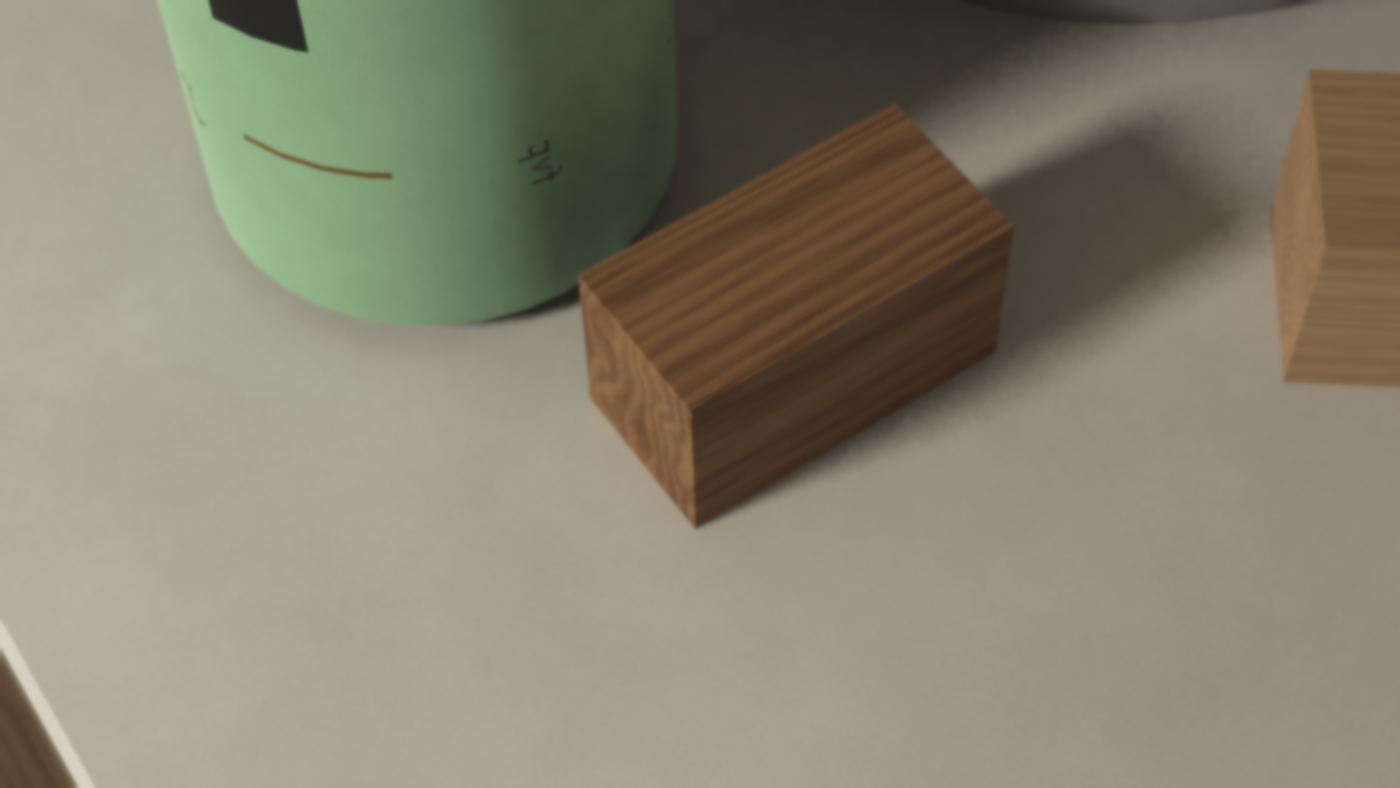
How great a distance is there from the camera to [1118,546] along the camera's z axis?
41.3cm

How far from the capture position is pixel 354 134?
0.392m

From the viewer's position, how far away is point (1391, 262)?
40.1 cm

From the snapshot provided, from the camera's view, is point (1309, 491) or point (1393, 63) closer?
point (1309, 491)

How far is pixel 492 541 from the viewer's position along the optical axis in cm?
41.6

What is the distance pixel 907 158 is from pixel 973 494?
0.059 meters

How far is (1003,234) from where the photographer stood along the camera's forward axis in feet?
1.333

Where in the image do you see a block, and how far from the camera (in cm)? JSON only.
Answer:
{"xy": [794, 312], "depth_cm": 39.7}

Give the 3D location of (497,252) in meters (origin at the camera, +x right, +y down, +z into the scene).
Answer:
(-0.035, -0.024, 0.420)

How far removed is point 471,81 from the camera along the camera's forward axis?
0.384 metres

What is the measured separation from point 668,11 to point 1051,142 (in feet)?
0.280

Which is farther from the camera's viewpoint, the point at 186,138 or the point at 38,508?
the point at 186,138

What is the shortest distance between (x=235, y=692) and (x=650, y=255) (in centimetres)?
9.9

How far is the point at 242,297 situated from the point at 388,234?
0.151 feet

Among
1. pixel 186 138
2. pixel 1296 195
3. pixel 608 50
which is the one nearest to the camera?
pixel 608 50

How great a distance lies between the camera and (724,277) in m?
0.401

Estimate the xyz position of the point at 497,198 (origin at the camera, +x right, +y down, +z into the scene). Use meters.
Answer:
(-0.034, -0.033, 0.409)

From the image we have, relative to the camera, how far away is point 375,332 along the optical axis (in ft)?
1.446
